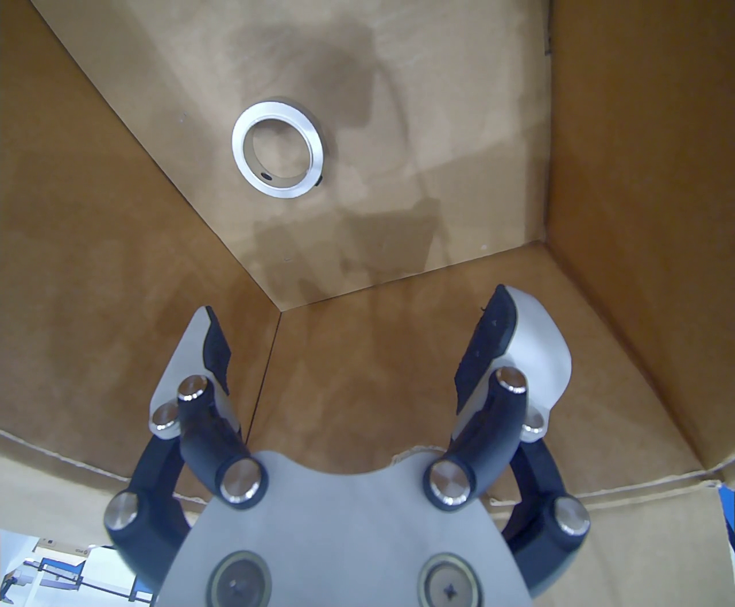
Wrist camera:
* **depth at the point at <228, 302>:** 19 cm
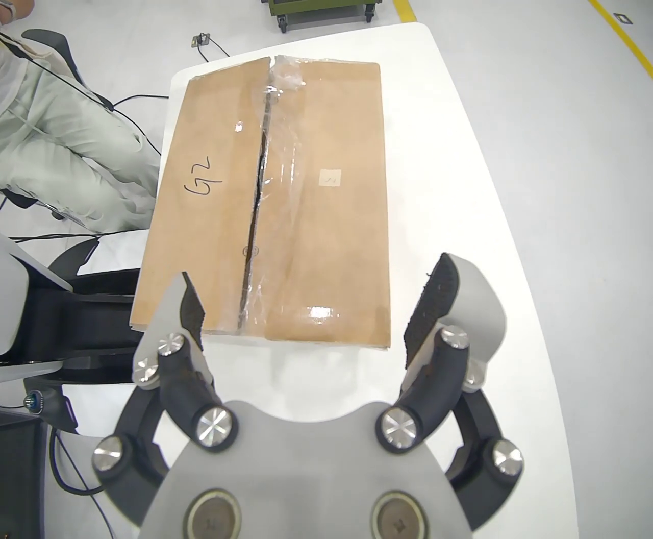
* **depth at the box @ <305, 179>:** 23 cm
